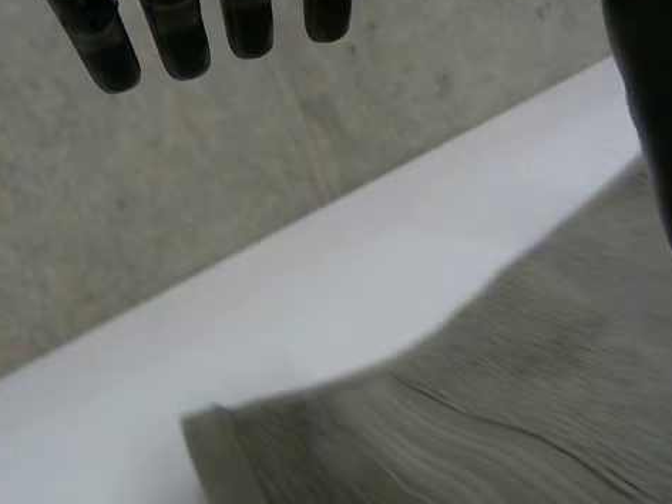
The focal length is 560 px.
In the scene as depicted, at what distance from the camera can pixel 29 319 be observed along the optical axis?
0.536m

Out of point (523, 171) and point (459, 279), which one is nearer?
point (459, 279)

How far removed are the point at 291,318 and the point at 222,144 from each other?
252mm

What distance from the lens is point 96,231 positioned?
0.551 m

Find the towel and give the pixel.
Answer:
(581, 430)

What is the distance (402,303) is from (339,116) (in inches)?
13.14

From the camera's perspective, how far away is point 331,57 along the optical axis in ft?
2.087

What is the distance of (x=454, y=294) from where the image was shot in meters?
0.373

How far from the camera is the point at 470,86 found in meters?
0.736

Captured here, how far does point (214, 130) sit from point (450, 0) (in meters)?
0.354

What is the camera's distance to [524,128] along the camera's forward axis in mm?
659

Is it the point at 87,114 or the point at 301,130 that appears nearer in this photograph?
the point at 87,114

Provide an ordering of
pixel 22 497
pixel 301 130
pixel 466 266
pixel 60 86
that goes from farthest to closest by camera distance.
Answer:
pixel 301 130
pixel 60 86
pixel 466 266
pixel 22 497

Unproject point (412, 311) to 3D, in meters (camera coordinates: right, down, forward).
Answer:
(0.051, 0.039, 0.373)

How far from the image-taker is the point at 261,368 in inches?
14.70

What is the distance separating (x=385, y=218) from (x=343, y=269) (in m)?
0.100

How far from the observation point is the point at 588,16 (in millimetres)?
819

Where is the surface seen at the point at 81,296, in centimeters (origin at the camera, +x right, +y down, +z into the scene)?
(-24.9, 4.4, 55.5)
